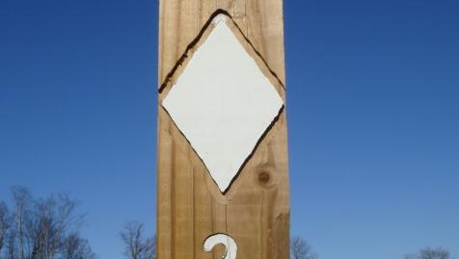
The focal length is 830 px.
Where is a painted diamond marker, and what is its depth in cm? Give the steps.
Position in the image: (222, 103)
Endpoints: (220, 14), (224, 190)
Size in pixels = √((224 − 220)² + (190 − 14)²) = 176 px
Physical size ≈ 13.4 cm
Depth = focal length × physical size ÷ size in pixels = 830 × 13.4 ÷ 176 = 63.2 cm
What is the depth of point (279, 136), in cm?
62.5
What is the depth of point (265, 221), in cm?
60.9
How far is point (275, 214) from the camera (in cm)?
61.2
